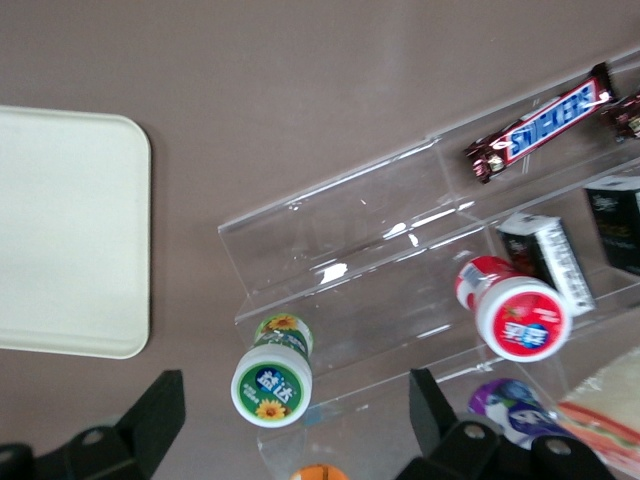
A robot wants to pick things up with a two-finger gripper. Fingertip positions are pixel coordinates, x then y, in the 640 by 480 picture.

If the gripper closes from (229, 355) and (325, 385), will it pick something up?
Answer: Yes

